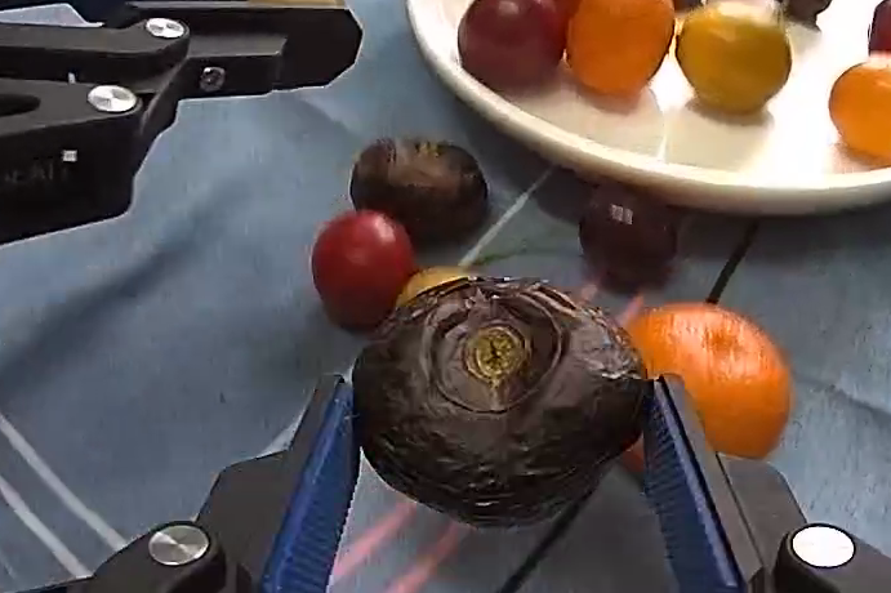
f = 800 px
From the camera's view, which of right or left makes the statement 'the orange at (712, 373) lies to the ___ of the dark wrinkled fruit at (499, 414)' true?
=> right
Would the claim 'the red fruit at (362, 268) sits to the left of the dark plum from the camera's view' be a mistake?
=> no
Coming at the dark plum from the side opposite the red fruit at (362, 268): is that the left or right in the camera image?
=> right
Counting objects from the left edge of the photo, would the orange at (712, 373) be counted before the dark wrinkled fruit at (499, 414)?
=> no
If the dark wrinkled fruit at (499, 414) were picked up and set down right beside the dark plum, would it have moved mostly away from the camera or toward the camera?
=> away from the camera
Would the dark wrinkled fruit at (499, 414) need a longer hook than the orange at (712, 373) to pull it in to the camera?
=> no
